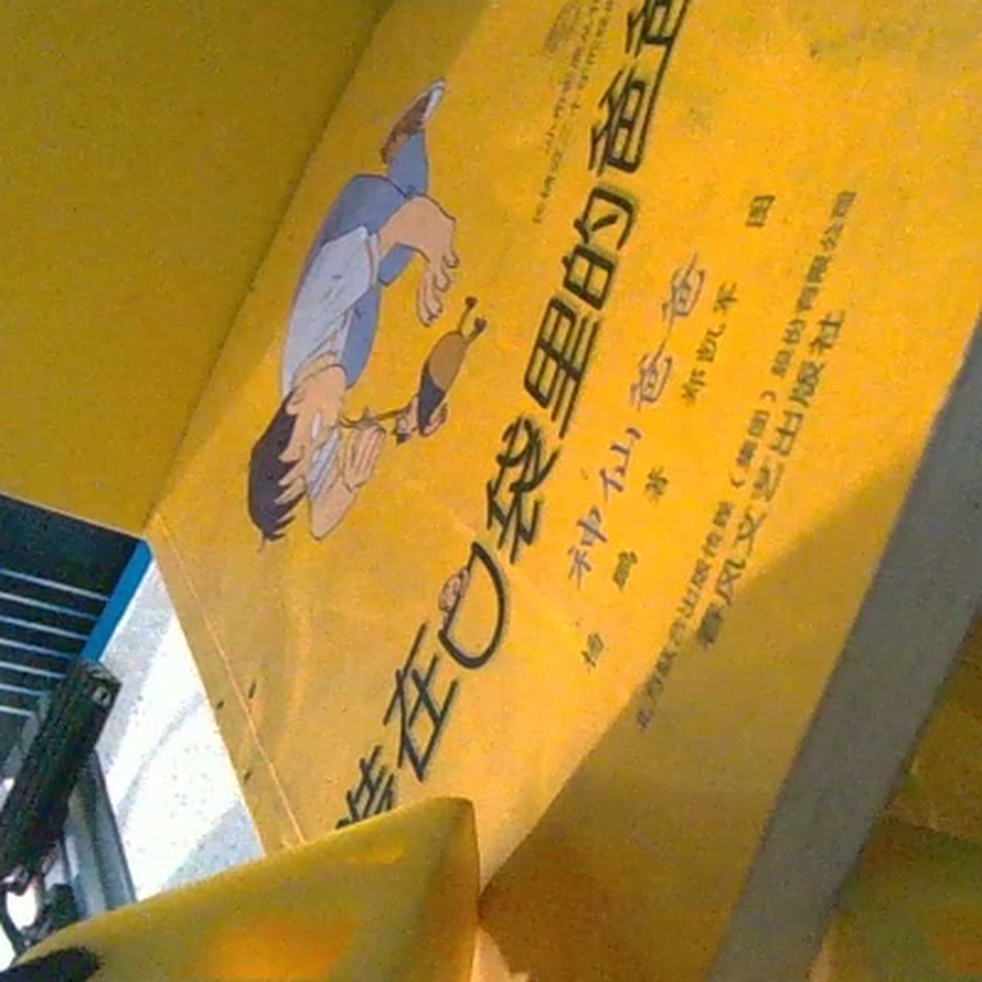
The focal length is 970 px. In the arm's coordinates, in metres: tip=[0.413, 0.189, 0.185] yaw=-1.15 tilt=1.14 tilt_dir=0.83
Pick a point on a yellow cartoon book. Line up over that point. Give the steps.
Yellow cartoon book: pixel (719, 239)
Where the gripper would land: (625, 847)
Error right in the picture ≈ 0.030 m
Error up in the picture ≈ 0.046 m
Picture right, in the arm's axes = (cos(yaw), sin(yaw)) = (cos(-1.15), sin(-1.15)) = (0.408, -0.913)
Picture up, in the arm's axes = (-sin(yaw), cos(yaw)) = (0.913, 0.408)
Move = error right × picture right + error up × picture up = 0.030 × (0.408, -0.913) + 0.046 × (0.913, 0.408) = (0.054, -0.009) m
New position = tip + move = (0.413, 0.189) + (0.054, -0.009) = (0.467, 0.180) m
Distance to move = √(0.054² + (-0.009)²) = 0.055 m
Lined up to begin with (within 0.02 m)? 0.055 ≥ 0.02, so no
